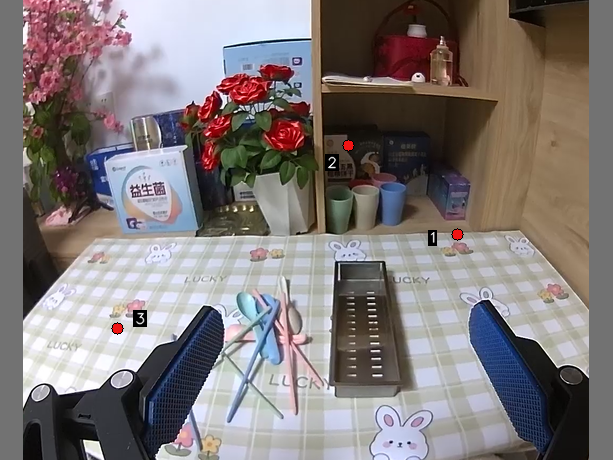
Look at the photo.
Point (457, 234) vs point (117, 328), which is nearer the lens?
Point (117, 328).
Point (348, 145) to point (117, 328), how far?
73.6 centimetres.
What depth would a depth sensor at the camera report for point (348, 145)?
90.3 centimetres.
